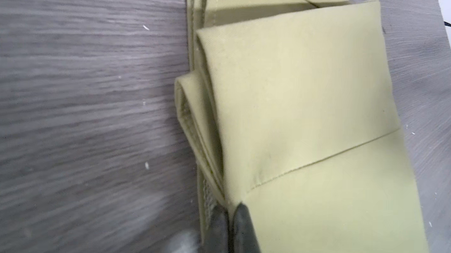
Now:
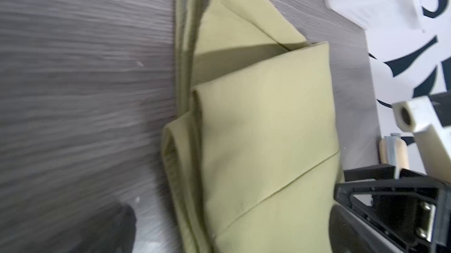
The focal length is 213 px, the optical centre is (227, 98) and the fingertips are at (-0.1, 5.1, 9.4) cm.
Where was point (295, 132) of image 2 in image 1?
[332, 101]
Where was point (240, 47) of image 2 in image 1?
[261, 5]
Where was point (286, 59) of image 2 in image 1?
[318, 14]
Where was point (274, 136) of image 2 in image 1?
[304, 100]
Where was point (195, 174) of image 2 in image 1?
[213, 134]
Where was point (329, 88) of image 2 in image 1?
[383, 55]
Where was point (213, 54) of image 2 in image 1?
[227, 12]
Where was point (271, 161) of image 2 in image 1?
[301, 128]
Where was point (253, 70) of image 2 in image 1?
[272, 21]
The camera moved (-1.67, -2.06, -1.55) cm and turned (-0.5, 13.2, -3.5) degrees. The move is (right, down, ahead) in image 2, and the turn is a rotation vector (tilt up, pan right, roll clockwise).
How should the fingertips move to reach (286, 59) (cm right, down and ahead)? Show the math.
Match in image 1: (318, 14)
Lens distortion: small
With the camera's turn undone = (318, 14) rotated by (0.5, -13.2, 3.5) degrees = (269, 22)
Disparity in y = 22 − 59 = -37 px
Pixels from centre = 22 − 98 = -76 px
Depth = (focal length × move down − pixels from centre × move ahead) / disparity = (213 × (-2.06) − (-76) × (-1.55)) / (-37) = (-438.78 − 117.8) / (-37) = -556.58 / (-37) = 15.0 cm
Right of the camera ≈ 4.2 cm
Down from the camera ≈ -2.6 cm
From the fingertips = (right, down, depth) − fingertips = (4.2, -2.6, 15.0) − (-0.1, 5.1, 9.4) = (4.3, -7.7, 5.6) cm
Would closing now pinch that exact spot? no
